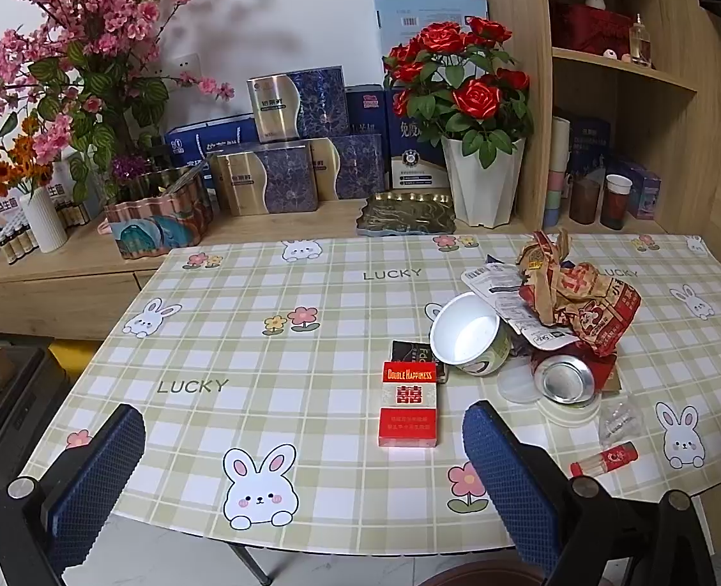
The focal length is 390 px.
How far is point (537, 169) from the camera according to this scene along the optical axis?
0.694 metres

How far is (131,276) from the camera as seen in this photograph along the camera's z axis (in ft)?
2.644

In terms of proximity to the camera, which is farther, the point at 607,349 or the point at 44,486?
the point at 607,349

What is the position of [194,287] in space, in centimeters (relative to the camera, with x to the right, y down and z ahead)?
(-28.0, -0.9, 62.6)

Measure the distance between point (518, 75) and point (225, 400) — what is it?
0.738 m

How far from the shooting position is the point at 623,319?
325mm

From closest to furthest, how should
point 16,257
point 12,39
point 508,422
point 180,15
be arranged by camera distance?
1. point 508,422
2. point 12,39
3. point 180,15
4. point 16,257

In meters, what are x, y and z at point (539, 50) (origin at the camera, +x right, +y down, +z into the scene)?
(0.342, -0.429, 0.560)

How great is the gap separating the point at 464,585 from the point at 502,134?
69.0 centimetres

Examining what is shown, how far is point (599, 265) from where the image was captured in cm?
61.6

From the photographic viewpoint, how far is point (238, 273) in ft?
2.150

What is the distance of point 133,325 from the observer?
54.6 centimetres

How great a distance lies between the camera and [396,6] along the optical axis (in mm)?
737

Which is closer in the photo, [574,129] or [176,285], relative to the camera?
[176,285]

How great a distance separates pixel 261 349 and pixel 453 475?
0.945 feet

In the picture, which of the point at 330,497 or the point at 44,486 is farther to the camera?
the point at 330,497

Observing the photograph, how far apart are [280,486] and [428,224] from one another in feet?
2.048

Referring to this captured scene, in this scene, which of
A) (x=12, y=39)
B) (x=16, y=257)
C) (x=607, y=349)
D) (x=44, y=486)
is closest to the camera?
(x=44, y=486)

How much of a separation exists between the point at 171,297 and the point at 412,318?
1.295 feet

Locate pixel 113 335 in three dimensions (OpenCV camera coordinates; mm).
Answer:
(-384, 68, 527)

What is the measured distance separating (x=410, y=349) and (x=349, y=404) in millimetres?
97

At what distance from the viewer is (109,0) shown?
21.08 inches

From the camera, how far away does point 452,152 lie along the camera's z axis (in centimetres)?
72.4
